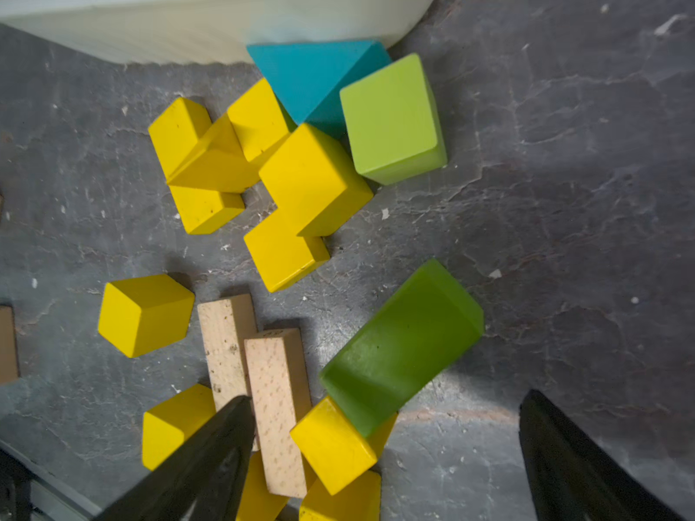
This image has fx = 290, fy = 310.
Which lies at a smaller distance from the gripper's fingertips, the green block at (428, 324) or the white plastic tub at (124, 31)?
The green block.
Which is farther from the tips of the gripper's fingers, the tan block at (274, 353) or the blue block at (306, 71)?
The blue block.
